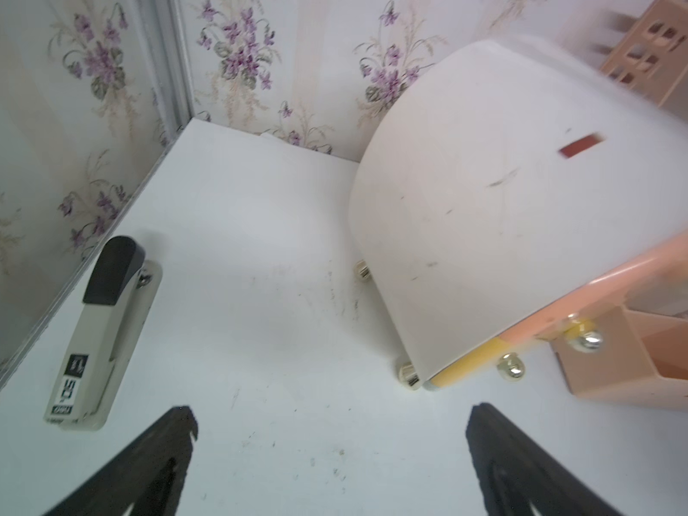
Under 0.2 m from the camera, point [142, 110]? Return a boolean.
False
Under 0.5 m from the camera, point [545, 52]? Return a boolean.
True
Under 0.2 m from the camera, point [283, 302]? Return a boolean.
False
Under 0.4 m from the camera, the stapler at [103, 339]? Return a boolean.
True
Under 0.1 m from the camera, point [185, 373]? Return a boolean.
False
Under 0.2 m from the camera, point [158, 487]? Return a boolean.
True
